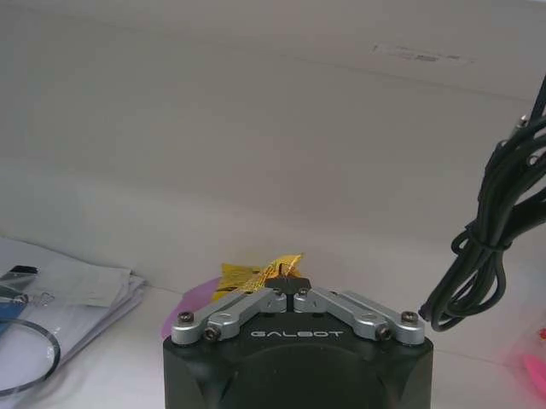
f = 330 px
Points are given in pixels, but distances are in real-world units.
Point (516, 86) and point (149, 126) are 39.1 centimeters apart.
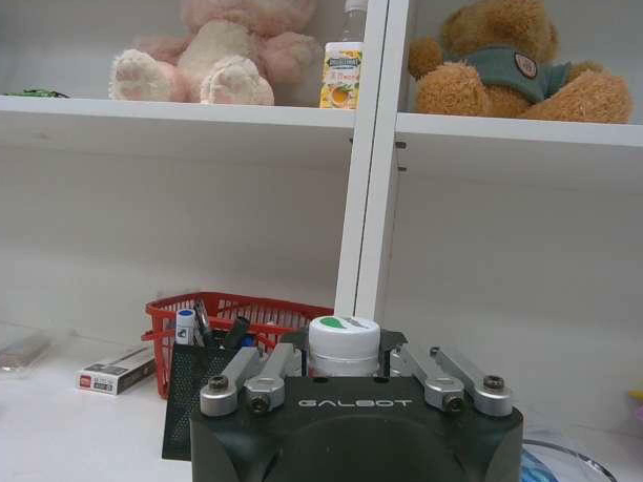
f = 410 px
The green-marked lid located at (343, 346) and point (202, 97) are 37.2 centimeters apart.
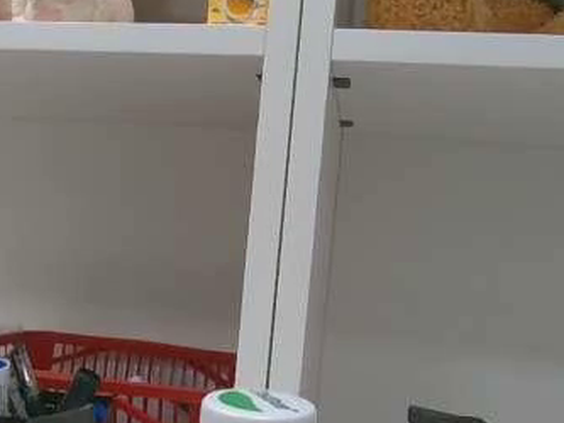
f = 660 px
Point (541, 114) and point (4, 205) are 49.3 centimeters apart.
